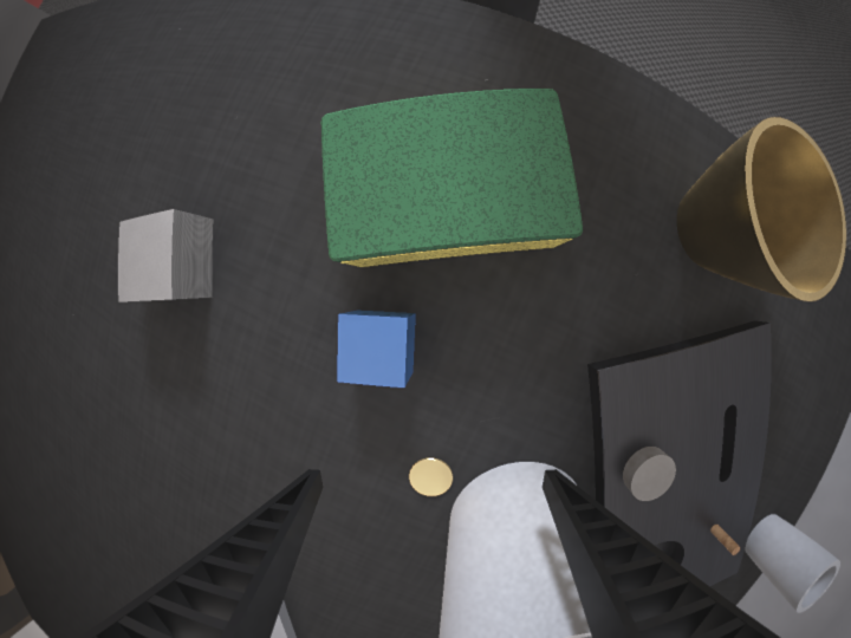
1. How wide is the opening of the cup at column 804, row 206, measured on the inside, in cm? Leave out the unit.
6.5
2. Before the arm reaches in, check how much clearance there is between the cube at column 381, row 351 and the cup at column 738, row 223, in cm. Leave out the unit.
12.8
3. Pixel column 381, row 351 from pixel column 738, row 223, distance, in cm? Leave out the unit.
14.2
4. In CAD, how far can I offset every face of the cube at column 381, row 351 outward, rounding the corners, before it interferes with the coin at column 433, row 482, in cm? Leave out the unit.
4.4
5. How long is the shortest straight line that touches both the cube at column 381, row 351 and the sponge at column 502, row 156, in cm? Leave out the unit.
2.0
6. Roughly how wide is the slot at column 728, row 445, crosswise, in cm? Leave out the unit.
1.0
